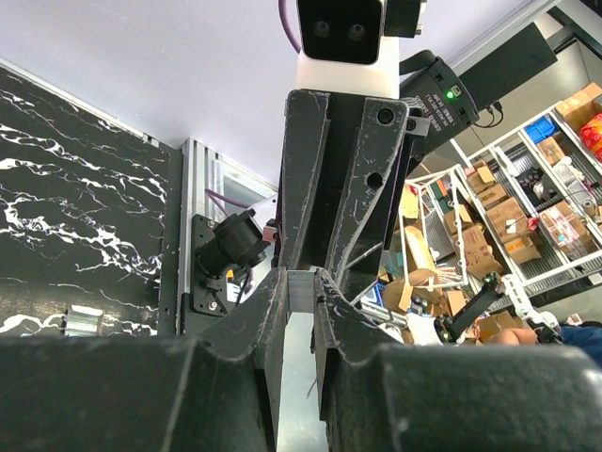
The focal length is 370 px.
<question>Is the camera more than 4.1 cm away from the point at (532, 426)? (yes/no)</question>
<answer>no</answer>
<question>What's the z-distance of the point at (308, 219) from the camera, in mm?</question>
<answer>176 mm</answer>
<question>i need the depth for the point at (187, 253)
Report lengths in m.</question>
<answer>0.631 m</answer>
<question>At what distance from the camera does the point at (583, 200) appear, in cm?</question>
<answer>327.1 cm</answer>
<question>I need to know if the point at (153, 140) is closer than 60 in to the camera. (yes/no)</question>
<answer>yes</answer>
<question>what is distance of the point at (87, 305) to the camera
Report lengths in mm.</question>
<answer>475 mm</answer>
